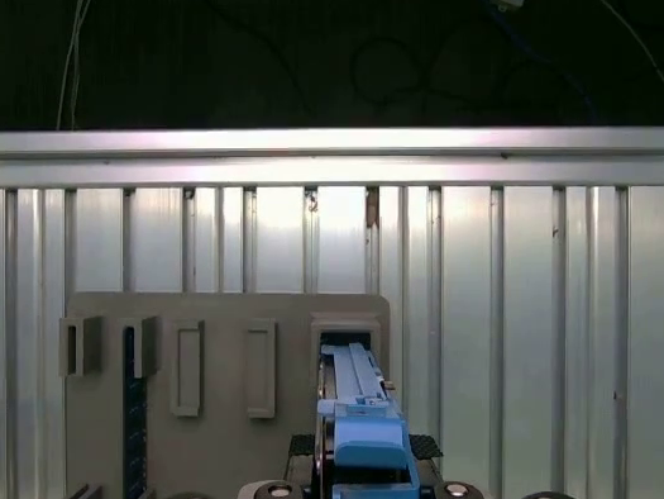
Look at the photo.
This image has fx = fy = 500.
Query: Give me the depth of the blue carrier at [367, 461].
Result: It's roughly 12.3 centimeters from the lens.
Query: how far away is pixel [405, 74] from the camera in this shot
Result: About 116.4 centimeters from the camera.
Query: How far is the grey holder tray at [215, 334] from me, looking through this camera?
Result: I'd say 31.6 centimeters.
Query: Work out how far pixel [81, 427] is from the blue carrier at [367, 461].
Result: 26.8 centimeters
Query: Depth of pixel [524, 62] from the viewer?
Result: Pixel [524, 62] sits about 116.1 centimeters away.
